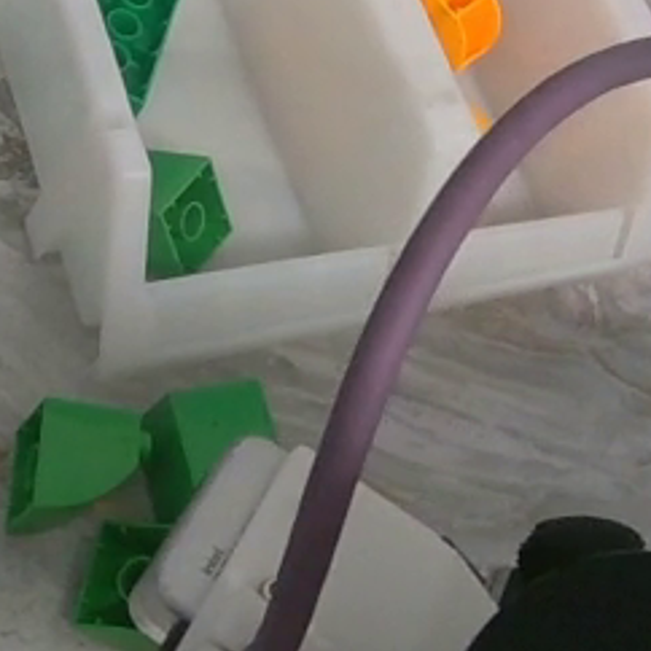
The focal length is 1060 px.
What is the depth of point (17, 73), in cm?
35.7
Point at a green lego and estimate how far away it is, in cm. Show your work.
Position in the image: (195, 423)
Edge pixels: (145, 478), (257, 386)
Size in the image = √((257 - 145)² + (478 - 386)²) = 145 px
Actual size ≈ 4.4 cm
Depth = focal length × actual size / size in the image = 1060 × 4.4 / 145 = 32.2 cm
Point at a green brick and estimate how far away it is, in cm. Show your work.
Position in the image: (122, 550)
Edge pixels: (112, 644), (126, 526)
Size in the image = √((126 - 112)² + (644 - 526)²) = 119 px
Actual size ≈ 3.2 cm
Depth = focal length × actual size / size in the image = 1060 × 3.2 / 119 = 28.5 cm
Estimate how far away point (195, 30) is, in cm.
42.0
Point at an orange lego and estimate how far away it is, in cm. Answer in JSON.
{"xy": [464, 6], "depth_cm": 44.1}
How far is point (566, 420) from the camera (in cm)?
41.7
